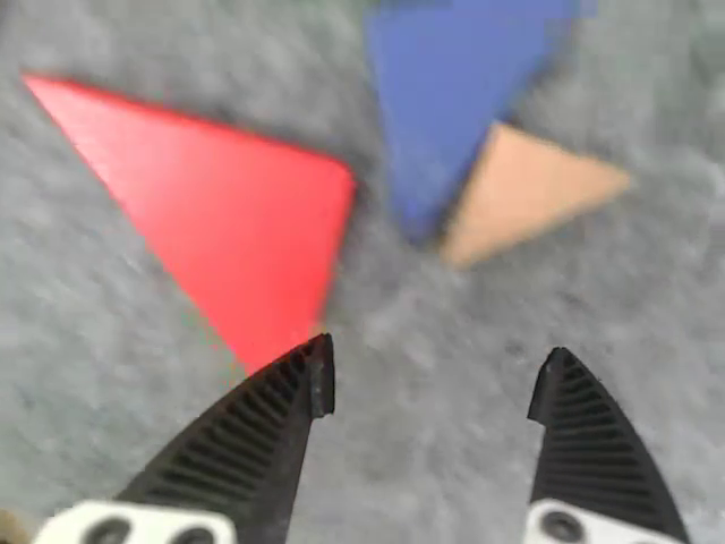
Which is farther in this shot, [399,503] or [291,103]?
[399,503]

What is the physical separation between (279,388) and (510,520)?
0.107 meters

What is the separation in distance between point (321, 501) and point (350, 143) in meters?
0.111

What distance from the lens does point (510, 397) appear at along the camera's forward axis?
0.150 meters

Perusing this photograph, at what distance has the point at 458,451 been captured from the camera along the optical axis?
156mm

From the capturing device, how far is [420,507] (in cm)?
16.4

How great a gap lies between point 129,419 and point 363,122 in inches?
4.12

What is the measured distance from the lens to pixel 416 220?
4.71 inches

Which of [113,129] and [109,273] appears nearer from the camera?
[113,129]

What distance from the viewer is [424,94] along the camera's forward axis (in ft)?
0.355

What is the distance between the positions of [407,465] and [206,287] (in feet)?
0.271

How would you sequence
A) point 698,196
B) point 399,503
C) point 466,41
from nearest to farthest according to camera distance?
point 466,41, point 698,196, point 399,503

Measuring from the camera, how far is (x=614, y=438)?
91 mm

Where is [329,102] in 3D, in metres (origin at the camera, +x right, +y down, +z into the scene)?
(-0.010, -0.039, 0.116)

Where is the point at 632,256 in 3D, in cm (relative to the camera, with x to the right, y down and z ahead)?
(6.8, -0.4, 13.5)

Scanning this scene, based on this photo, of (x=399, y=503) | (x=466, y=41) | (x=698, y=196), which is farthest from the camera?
(x=399, y=503)

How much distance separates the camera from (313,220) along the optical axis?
11.7 centimetres

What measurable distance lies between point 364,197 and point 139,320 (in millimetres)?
67

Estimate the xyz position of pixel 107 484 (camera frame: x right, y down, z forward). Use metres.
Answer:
(-0.080, 0.063, 0.153)

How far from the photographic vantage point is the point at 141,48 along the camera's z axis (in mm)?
110

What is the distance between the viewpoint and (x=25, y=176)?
11.9cm

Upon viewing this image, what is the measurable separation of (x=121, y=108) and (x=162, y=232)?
0.027m

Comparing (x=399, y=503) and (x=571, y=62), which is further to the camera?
(x=399, y=503)
